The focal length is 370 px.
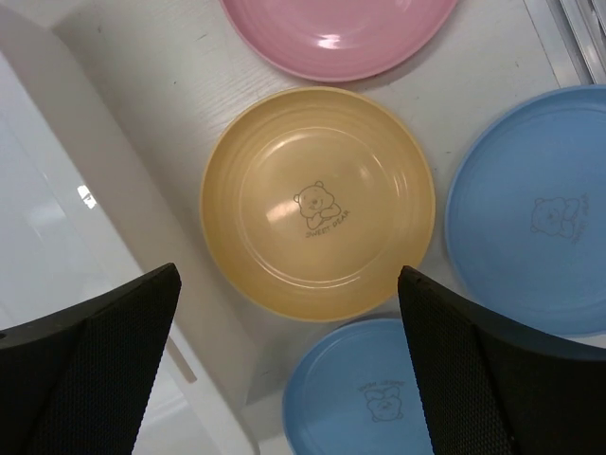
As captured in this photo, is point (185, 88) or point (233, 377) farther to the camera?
point (185, 88)

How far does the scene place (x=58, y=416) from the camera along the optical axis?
0.076 metres

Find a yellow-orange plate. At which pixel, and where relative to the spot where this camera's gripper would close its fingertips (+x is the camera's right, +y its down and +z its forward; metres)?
(317, 201), offset (0.019, -0.045, 0.184)

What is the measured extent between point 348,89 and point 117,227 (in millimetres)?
215

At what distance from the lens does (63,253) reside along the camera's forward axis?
374 mm

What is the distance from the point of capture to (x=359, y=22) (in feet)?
0.999

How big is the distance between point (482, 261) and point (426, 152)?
0.348 feet

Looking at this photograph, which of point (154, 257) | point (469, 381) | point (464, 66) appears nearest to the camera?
point (469, 381)

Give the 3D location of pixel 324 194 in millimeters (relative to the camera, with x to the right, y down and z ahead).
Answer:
(19, -34, 331)

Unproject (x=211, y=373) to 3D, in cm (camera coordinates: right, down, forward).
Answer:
(-5.5, 8.3, 22.0)

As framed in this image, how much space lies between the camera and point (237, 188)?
0.336 m

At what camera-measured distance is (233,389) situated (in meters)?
0.239

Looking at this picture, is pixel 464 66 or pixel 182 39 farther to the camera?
pixel 182 39

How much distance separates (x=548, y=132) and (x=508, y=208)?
66 mm

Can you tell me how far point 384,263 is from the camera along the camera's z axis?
33.3 cm

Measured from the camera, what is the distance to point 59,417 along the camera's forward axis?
0.251 feet

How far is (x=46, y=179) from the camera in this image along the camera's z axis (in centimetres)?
20.9

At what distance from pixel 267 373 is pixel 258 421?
0.057m
